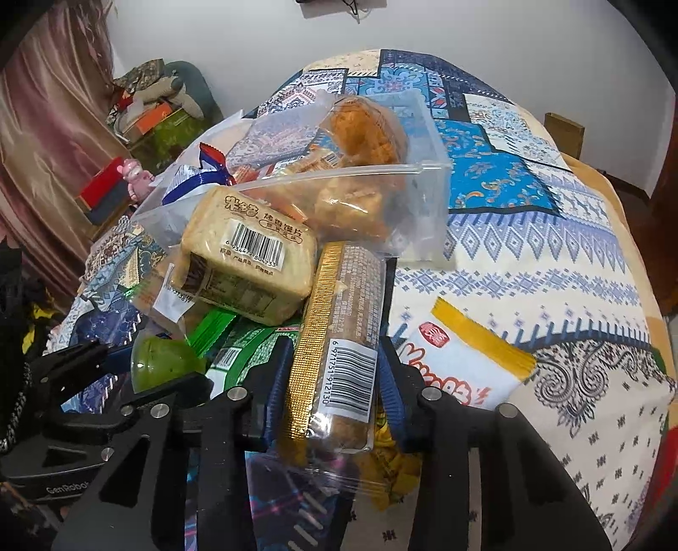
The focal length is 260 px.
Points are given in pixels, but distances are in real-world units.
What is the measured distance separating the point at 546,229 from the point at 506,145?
0.546 ft

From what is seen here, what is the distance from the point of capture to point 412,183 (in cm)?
11.8

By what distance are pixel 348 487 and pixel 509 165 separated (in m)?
0.293

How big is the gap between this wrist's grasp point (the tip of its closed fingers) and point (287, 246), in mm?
62

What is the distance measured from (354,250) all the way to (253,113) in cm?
46.0

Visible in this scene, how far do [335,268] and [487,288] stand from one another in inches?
3.84

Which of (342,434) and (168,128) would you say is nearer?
(342,434)

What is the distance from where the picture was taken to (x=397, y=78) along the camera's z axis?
15.22 inches

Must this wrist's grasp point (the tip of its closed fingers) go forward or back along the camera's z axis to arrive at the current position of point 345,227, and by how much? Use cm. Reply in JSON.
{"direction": "forward", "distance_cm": 2.7}

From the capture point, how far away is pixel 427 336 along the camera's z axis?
0.352 ft

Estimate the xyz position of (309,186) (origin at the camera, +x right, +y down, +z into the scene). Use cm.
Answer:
(-1.2, -5.1, 13.3)

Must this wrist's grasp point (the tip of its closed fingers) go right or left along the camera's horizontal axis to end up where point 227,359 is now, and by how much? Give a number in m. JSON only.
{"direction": "left", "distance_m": 0.054}

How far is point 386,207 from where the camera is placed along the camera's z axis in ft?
0.445

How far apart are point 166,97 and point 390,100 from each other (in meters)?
1.669

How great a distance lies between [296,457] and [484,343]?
86mm

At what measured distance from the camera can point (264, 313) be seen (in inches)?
5.59

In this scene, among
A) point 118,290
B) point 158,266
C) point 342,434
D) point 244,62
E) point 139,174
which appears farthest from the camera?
point 244,62

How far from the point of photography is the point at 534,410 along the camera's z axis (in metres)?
0.083

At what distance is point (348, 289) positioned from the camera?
12.1 cm

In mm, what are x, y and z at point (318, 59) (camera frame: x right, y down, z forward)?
(-70, -1157, 1002)

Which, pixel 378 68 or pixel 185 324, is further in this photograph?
pixel 378 68

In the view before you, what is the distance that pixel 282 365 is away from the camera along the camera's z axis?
0.095 metres

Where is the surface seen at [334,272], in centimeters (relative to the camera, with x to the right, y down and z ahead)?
(0.2, -0.4, 13.0)

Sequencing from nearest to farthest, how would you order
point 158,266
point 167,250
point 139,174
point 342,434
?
point 342,434 → point 158,266 → point 167,250 → point 139,174

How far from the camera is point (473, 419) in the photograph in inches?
2.52

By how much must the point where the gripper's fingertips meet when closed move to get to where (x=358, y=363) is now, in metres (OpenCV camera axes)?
(0.009, -0.005, -0.031)
